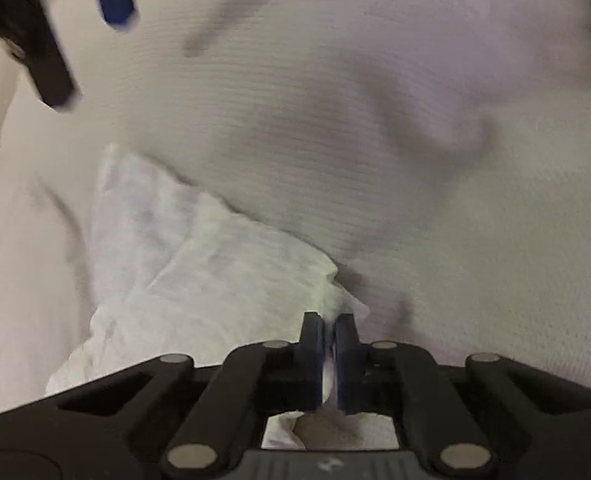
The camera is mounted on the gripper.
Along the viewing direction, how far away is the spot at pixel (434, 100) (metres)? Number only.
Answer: 0.161
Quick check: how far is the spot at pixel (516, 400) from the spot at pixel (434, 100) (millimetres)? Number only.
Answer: 119
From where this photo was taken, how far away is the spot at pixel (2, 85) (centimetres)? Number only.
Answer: 160.2
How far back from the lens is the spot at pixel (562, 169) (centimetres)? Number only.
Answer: 12.5
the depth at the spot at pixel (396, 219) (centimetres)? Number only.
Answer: 16.4
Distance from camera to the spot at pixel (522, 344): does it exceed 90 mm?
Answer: yes
